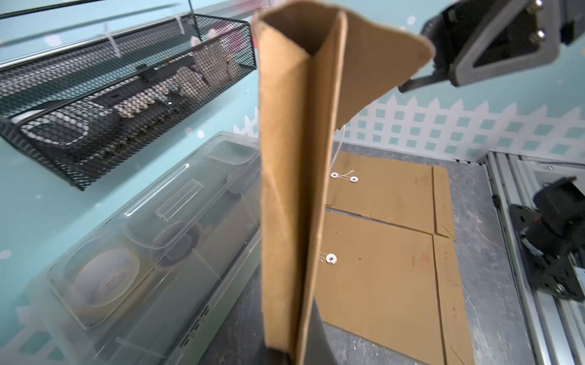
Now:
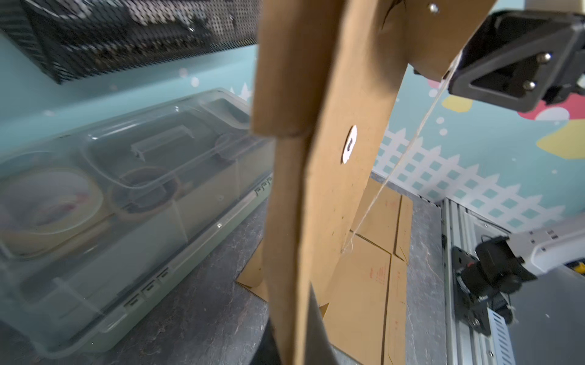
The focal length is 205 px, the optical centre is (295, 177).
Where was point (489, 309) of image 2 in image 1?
[577, 268]
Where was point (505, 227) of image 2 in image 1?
[579, 162]
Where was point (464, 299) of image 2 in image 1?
[537, 263]
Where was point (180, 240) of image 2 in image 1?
[212, 278]
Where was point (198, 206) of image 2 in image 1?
[219, 245]
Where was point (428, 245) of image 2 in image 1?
[477, 212]
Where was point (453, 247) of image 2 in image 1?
[511, 206]
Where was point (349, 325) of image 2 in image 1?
[399, 321]
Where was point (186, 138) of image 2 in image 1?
[197, 189]
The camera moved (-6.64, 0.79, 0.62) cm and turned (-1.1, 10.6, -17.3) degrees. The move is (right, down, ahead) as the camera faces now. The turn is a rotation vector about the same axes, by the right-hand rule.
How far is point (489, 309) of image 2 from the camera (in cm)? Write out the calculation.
Same point in image 1: (577, 268)
Lens distortion: small, but non-square pixels can throw off triangulation
Depth by eye ≈ 47.8 cm
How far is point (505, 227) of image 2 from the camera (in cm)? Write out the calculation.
Same point in image 1: (579, 162)
Lens distortion: small
Without the rotation = (579, 162) rotated by (1.1, -10.6, 17.3) degrees = (484, 225)
Shift in x = 484 - 505 = -21 px
Pixels from centre = 484 - 295 = 189 px
Depth = (focal length × move right - pixels from centre × move ahead) / shift = (205 × (-6.64) - 189 × 0.62) / (-21) = (-1361.2 - 117.18) / (-21) = -1478.38 / (-21) = 70.4 cm
